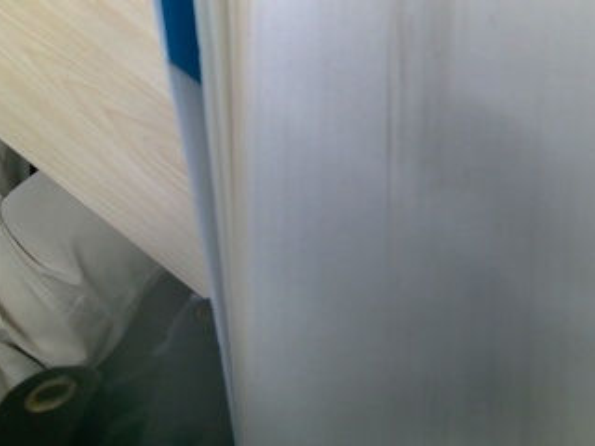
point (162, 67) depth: 12.4 inches
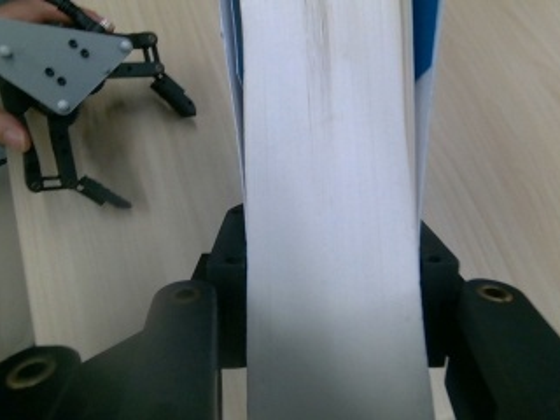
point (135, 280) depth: 12.1 inches
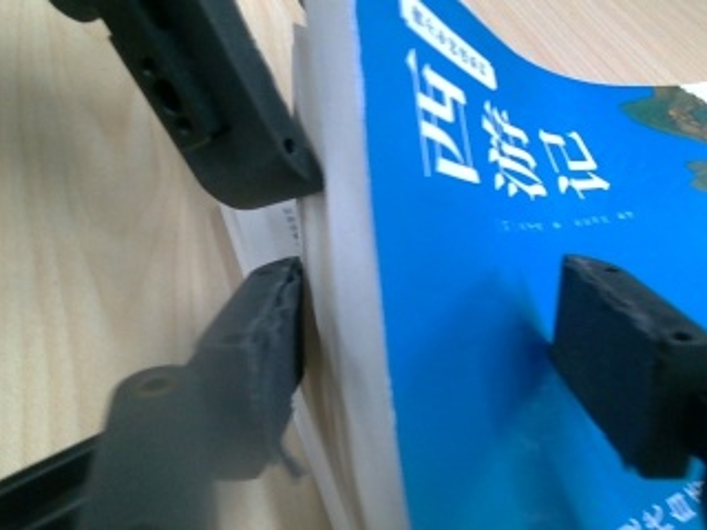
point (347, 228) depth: 3.5 inches
